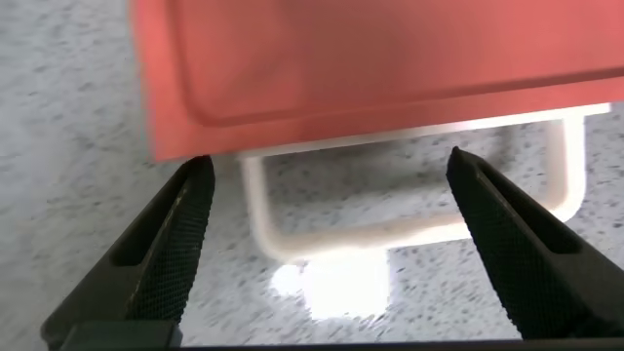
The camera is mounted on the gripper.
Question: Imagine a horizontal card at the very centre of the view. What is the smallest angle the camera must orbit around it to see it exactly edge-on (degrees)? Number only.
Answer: 84

